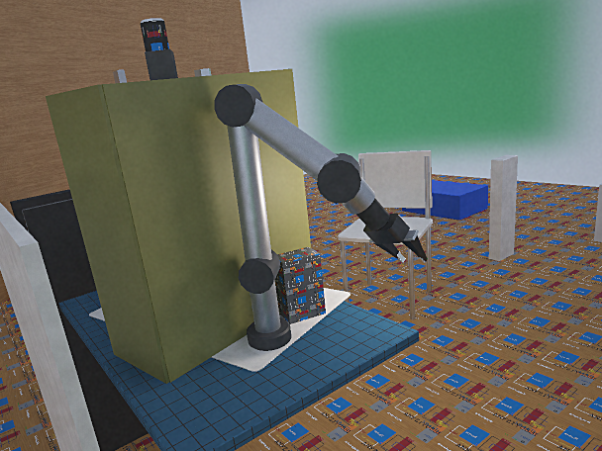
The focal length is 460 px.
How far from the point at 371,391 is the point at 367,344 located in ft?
3.534

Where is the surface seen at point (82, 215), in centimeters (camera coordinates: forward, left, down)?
(95.9, 46.2, -2.2)

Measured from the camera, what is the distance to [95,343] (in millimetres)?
1139

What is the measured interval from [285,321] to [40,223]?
0.945m

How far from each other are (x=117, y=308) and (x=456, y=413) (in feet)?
4.616

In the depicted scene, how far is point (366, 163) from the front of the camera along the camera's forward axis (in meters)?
2.821

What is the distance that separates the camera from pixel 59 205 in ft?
4.960

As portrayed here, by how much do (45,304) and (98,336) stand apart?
0.693m

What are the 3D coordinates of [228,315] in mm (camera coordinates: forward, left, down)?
(1051, 168, 208)

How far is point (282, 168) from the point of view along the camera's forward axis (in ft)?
3.765

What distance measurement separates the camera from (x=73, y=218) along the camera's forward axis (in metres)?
1.545

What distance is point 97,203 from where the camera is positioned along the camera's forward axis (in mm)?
899

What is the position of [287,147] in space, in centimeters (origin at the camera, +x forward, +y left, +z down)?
(86.9, 2.6, -14.4)

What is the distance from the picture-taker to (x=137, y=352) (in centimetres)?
98.5

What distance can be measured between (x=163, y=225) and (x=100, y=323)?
52.9 centimetres

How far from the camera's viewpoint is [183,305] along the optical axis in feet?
3.115

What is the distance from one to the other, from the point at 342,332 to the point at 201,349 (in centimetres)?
32.4

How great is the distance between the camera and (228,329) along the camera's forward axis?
105.5cm
